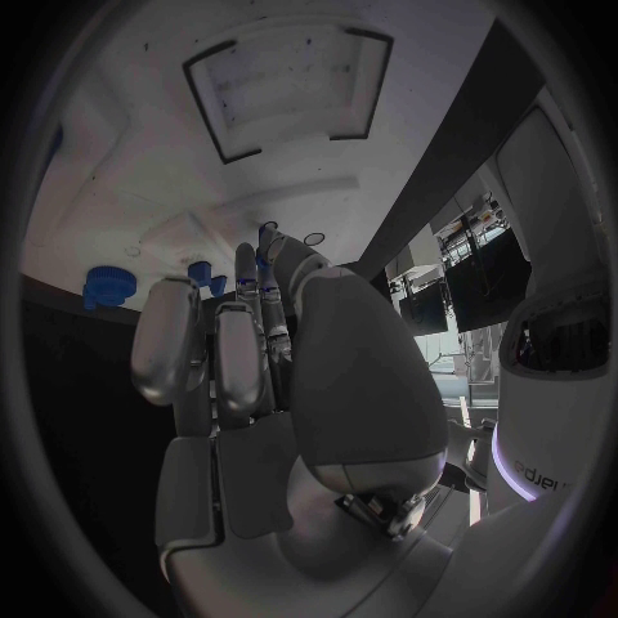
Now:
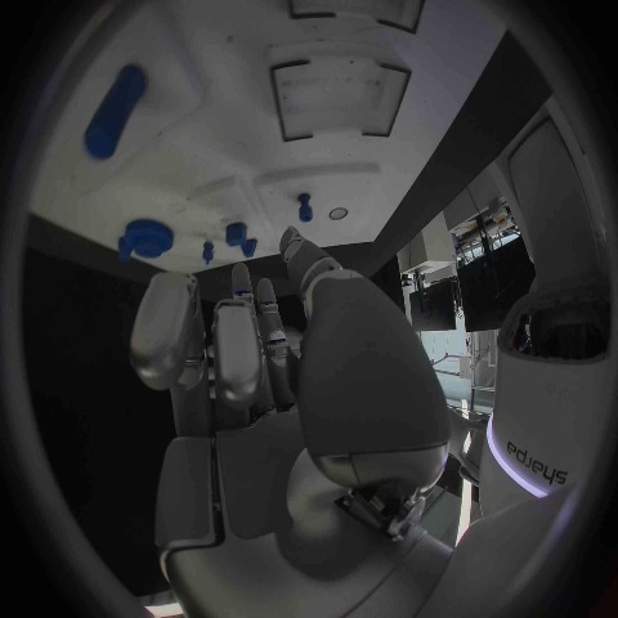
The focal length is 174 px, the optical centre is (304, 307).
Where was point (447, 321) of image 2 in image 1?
[438, 324]
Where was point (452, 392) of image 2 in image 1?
[449, 390]
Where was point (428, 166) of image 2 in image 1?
[415, 173]
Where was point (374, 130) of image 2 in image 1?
[346, 132]
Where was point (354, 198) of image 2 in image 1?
[331, 220]
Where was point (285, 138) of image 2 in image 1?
[224, 159]
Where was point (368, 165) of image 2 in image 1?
[344, 179]
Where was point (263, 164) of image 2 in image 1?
[214, 194]
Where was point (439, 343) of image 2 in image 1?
[432, 345]
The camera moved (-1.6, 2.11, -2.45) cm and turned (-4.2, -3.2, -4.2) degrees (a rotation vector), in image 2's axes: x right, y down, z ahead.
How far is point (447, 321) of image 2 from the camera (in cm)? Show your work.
Match in image 1: (438, 324)
Lens distortion: too large to triangulate
Estimated depth ≈ 126.7 cm
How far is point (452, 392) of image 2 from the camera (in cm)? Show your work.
Match in image 1: (449, 390)
Lens distortion: too large to triangulate
Estimated depth ≈ 273.8 cm
